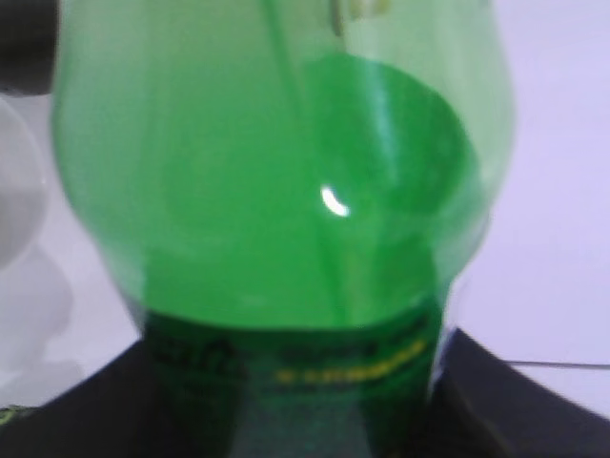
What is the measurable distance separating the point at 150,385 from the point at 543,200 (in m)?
0.34

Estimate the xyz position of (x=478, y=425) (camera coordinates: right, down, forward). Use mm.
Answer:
(22, 27, 60)

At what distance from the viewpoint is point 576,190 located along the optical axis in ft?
1.10

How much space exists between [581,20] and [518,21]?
4.1 cm

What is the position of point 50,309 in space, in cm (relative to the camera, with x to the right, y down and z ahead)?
(-16.0, 6.1, 29.4)

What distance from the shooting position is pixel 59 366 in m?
0.30

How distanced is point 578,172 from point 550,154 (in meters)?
0.02

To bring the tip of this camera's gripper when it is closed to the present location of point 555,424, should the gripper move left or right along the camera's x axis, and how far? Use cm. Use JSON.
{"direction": "right", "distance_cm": 3.3}

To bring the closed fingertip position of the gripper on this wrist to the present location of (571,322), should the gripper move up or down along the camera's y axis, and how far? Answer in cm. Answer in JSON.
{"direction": "down", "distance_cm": 5.6}

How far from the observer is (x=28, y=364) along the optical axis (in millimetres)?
277

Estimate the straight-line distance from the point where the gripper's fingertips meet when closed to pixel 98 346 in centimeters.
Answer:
26.5

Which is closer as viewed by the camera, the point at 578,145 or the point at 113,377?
the point at 113,377

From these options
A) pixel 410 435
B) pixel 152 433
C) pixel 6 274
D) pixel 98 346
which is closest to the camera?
pixel 152 433

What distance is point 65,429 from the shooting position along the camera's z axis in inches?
2.40

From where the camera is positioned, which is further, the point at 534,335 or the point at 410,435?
the point at 534,335

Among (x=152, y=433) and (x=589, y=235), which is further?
(x=589, y=235)

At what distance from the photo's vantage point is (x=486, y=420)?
61 mm

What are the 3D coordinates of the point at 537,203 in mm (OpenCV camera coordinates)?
(168, -6, 344)

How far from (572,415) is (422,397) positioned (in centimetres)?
2.1

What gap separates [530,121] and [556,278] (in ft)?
0.38

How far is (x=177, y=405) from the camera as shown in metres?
0.07

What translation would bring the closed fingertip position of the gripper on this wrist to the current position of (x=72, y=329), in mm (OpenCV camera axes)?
(-153, 52, 189)

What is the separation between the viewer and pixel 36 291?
28.4 cm

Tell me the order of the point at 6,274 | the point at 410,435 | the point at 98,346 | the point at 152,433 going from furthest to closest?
the point at 98,346 → the point at 6,274 → the point at 410,435 → the point at 152,433

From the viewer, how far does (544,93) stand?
13.34 inches

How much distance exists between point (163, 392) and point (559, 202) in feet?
1.11

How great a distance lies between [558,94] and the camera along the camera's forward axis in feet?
1.10
